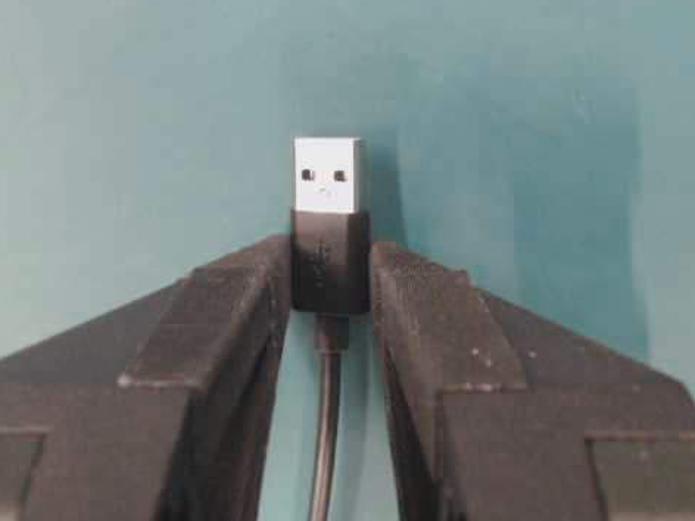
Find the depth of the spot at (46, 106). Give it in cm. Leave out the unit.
16.3

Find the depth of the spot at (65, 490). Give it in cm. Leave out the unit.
6.7

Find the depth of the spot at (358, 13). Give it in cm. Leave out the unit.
15.1

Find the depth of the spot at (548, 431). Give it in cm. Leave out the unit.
7.5

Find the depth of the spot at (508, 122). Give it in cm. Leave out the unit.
15.1

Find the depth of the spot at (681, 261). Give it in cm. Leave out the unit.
15.0

